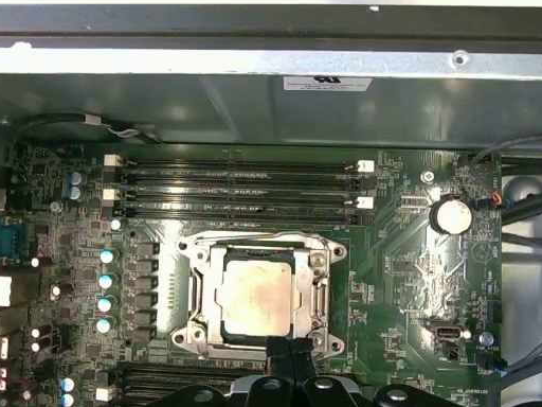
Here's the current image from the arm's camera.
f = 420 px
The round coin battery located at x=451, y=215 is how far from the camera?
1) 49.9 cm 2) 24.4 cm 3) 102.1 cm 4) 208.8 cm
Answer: 2) 24.4 cm
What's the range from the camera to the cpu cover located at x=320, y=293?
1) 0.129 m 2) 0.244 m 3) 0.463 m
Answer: 2) 0.244 m
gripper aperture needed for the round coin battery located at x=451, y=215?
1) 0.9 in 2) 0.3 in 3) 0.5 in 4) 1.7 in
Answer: 1) 0.9 in
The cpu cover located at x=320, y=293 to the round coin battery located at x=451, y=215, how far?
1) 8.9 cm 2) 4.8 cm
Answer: 1) 8.9 cm
